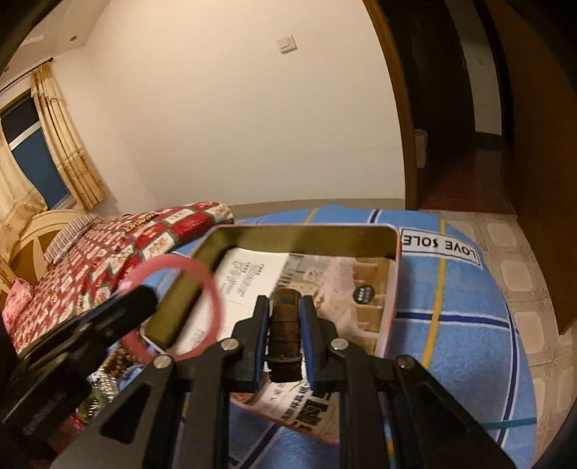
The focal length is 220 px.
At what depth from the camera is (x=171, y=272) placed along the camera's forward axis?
0.949 feet

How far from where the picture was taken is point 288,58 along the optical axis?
0.786m

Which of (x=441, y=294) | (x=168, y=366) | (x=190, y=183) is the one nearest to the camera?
(x=168, y=366)

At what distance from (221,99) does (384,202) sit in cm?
113.3

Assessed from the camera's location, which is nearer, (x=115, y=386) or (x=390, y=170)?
(x=115, y=386)

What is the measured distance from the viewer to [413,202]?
1087 mm

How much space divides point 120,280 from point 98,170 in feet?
6.758

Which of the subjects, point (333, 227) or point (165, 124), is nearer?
point (333, 227)

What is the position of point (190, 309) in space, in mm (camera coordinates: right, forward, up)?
(-99, 219, -68)

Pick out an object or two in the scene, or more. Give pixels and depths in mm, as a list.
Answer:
- open tin (307, 236): 200 mm
- brown watch (285, 336): 101 mm

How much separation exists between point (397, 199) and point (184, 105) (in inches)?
57.97

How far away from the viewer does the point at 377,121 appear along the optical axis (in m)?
0.866

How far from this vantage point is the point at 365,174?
1.097 metres

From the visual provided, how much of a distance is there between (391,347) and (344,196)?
121.6cm

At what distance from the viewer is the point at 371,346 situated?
134 mm

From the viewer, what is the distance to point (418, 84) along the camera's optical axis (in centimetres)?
148.4

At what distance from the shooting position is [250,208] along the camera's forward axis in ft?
5.284

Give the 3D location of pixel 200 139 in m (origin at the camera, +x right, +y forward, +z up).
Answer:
(-0.559, 1.321, 0.737)
